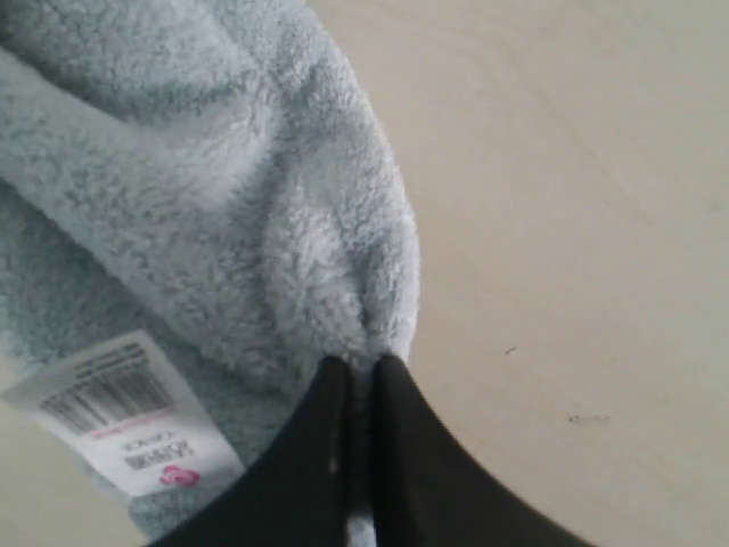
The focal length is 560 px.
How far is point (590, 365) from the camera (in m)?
0.14
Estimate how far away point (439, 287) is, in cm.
15.1
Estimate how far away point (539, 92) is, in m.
0.14
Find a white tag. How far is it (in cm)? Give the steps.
Position in the image: (125, 416)
Edges: (86, 461), (187, 385)
Span in pixels = sqrt((187 - 86)^2 + (461 - 385)^2) = 126 px
Physical span ≈ 3.1 cm
Distance = focal length * physical span / span in pixels = 560 * 3.1 / 126 = 13.8 cm
